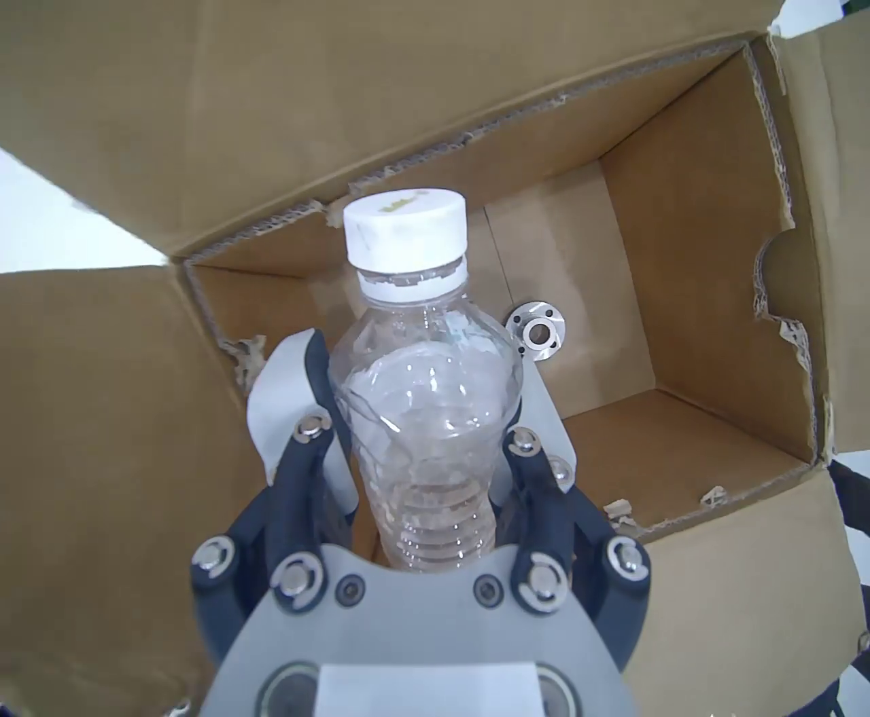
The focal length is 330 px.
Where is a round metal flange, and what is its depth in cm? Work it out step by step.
Location: (535, 324)
Endpoints: (524, 304), (552, 354)
Span in pixels = √((552 − 524)² + (354 − 304)²) = 57 px
Physical span ≈ 5.4 cm
Distance from the camera = focal length × physical span / span in pixels = 330 × 5.4 / 57 = 31.3 cm
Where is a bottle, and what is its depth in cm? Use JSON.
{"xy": [427, 374], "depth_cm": 9.3}
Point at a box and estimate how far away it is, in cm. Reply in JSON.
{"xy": [663, 175], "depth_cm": 21.6}
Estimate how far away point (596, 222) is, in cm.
29.6
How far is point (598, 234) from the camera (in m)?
0.298
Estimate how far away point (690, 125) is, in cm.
17.8
